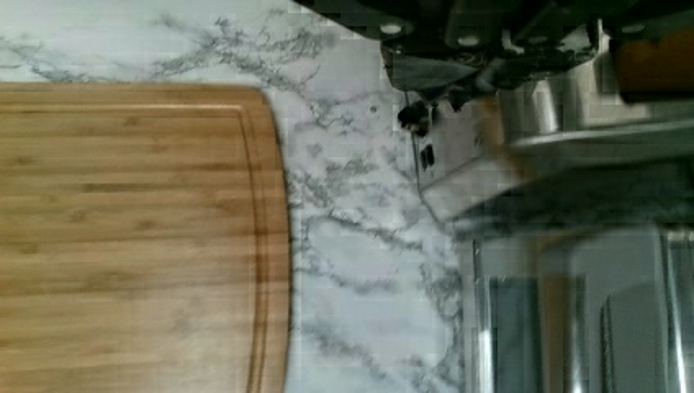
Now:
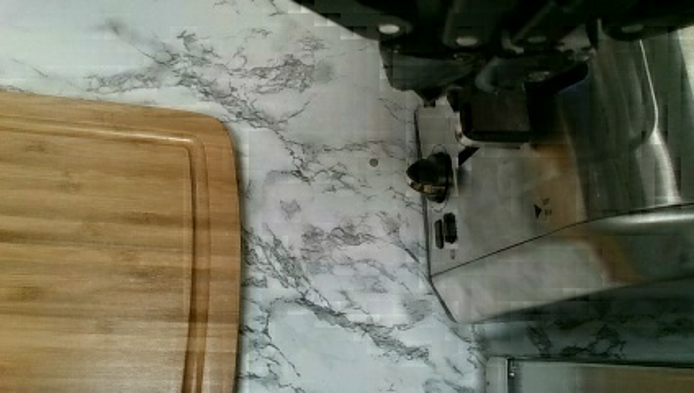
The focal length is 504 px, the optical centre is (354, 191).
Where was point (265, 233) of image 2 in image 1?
[299, 170]
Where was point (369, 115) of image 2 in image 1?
[367, 72]
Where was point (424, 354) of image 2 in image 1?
[419, 246]
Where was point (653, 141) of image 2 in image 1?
[543, 92]
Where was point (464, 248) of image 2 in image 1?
[438, 168]
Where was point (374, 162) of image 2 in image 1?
[373, 109]
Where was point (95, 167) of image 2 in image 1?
[174, 133]
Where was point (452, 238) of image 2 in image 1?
[431, 162]
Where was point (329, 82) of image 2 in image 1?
[334, 48]
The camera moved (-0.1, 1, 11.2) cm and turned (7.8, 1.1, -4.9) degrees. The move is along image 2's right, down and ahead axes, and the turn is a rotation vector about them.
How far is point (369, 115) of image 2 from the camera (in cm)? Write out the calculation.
Match in image 1: (367, 72)
Lens distortion: small
Corrected for the turn = (367, 72) rotated by (-7.8, -1.1, 4.9) degrees = (364, 144)
Disparity in y = 144 - 115 = 29 px
Pixels from centre = 144 - 191 = -47 px
Depth = (focal length * move down - pixels from centre * move ahead) / disparity = (504 * 1 - (-47) * 11.2) / 29 = (504 - (-526.4)) / 29 = 1030.4 / 29 = 35.5 cm
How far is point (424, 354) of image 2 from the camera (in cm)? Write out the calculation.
Match in image 1: (419, 246)
Lens distortion: small
Corrected for the turn = (419, 246) rotated by (-7.8, -1.1, 4.9) degrees = (403, 322)
Disparity in y = 322 - 354 = -32 px
Pixels from centre = 322 - 191 = 131 px
Depth = (focal length * move down - pixels from centre * move ahead) / disparity = (504 * 1 - 131 * 11.2) / (-32) = (504 - 1467.2) / (-32) = -963.2 / (-32) = 30.1 cm
